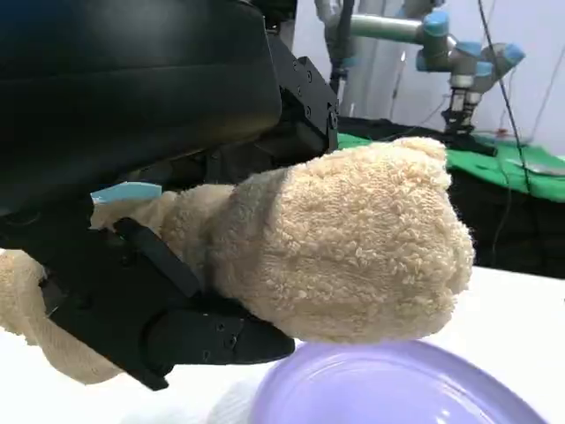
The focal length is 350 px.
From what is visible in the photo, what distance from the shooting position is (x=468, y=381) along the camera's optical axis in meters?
0.262

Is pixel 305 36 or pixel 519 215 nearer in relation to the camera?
pixel 519 215

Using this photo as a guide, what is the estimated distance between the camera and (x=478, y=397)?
252 millimetres

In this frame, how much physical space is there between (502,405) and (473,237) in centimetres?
65.9

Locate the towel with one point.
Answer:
(353, 247)

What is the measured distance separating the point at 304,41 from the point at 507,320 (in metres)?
1.684

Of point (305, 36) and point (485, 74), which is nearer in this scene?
point (485, 74)

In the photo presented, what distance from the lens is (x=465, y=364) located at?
0.880ft

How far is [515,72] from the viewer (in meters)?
1.689

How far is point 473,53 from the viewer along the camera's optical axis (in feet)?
3.523

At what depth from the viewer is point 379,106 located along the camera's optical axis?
6.383ft

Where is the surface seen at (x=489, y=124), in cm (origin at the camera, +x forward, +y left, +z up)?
(166.3, -97.6, 43.3)

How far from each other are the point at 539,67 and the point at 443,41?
955 mm

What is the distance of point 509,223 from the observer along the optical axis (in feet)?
2.605

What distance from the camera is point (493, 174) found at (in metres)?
0.782

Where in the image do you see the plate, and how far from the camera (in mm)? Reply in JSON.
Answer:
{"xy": [397, 389], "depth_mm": 268}

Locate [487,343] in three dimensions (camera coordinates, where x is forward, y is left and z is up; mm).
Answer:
(347, -202, -131)

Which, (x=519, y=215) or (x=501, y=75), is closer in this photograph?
(x=519, y=215)

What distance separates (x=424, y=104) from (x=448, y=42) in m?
0.826
